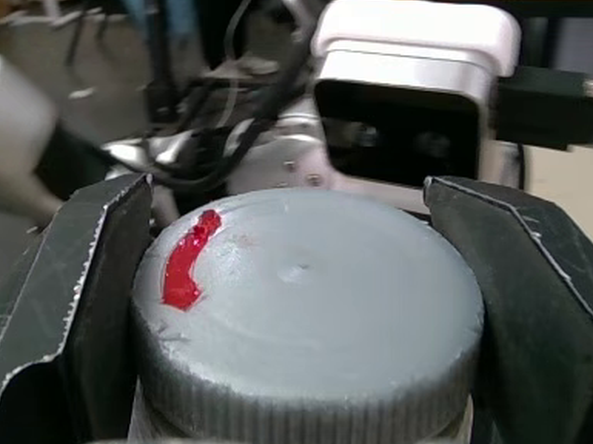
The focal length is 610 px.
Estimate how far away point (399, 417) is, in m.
0.066
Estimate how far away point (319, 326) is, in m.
0.072
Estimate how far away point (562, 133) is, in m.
0.147
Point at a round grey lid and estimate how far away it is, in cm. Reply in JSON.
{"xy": [308, 318], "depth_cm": 7.3}
